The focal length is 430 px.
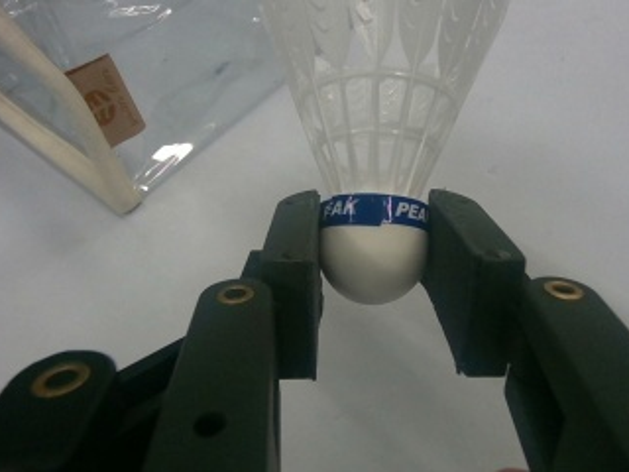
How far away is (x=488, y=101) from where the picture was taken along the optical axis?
19.4 centimetres

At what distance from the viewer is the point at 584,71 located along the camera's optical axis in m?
0.194

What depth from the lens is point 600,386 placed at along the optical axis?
51 millimetres

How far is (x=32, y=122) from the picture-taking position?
0.712ft

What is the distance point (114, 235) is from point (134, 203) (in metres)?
0.015

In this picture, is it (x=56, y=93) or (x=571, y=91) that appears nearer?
(x=56, y=93)

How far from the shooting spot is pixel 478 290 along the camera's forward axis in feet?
0.246

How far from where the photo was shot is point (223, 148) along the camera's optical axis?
20.3 centimetres

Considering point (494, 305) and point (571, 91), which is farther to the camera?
point (571, 91)

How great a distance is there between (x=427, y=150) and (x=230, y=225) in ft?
0.330

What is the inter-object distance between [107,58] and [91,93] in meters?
0.014

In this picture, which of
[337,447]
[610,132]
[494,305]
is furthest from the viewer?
[610,132]

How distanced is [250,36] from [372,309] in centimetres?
17.7

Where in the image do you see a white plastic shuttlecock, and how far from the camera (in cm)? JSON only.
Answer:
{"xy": [382, 148], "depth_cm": 10.1}

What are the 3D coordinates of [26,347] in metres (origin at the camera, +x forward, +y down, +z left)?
(0.166, 0.041, 0.107)

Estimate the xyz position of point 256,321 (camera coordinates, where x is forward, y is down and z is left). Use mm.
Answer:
(67, 13, 9)

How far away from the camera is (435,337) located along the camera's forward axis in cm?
14.3

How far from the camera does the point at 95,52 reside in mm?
259
